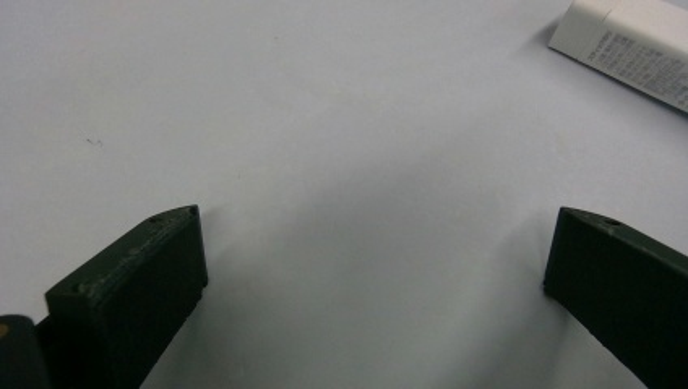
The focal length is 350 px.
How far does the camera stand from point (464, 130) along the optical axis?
12.1 cm

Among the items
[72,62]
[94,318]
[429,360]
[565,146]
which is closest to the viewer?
[94,318]

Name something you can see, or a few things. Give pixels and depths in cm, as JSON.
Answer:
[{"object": "white tube", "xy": [630, 51], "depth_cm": 11.7}]

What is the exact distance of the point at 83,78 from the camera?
0.14 m

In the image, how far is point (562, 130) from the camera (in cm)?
12.0

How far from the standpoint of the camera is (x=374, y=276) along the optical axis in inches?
3.92

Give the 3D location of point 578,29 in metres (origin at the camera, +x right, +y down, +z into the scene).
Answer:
(0.083, -0.058, 0.123)

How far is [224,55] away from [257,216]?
0.236 ft

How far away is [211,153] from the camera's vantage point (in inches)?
4.69

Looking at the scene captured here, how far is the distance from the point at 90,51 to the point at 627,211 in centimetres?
20.3

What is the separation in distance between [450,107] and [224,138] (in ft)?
0.26

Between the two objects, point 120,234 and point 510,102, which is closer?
point 120,234

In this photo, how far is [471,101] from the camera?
0.13 m

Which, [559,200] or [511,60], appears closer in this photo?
[559,200]

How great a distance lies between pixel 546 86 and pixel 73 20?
0.20m

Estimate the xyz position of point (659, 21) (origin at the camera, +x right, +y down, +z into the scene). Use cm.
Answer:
(10.2, -5.6, 11.4)

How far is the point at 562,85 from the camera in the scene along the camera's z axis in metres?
0.13

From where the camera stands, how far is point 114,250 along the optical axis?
64 millimetres
